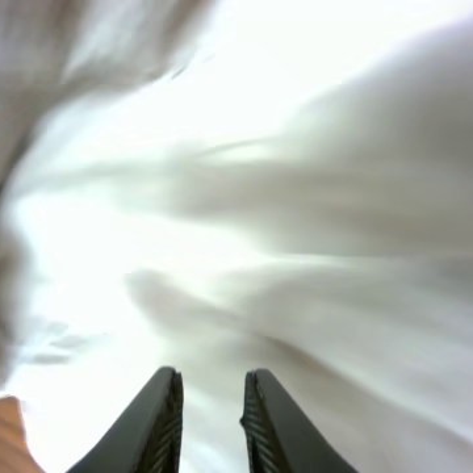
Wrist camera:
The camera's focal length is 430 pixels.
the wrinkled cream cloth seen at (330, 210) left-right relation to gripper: right
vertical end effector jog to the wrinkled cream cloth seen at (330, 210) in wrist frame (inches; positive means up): 0.5
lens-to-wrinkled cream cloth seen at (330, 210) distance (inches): 6.3
